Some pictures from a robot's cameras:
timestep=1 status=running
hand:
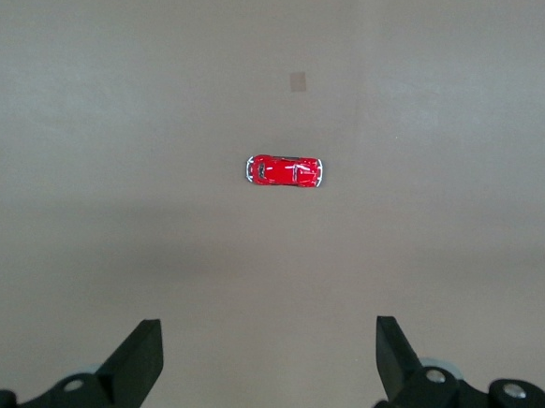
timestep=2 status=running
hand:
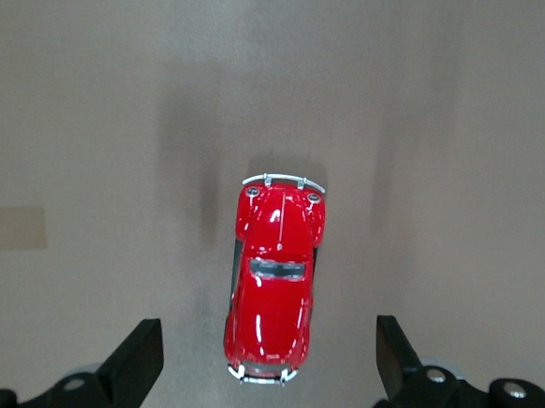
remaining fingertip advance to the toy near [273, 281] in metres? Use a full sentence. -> Ignoring sideways offset, the toy near [273, 281] is ahead of the fingertips along the gripper's pointing direction by 0.01m.
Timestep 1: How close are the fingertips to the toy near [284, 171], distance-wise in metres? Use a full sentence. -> Measured from the fingertips, the toy near [284, 171] is 0.40m away.
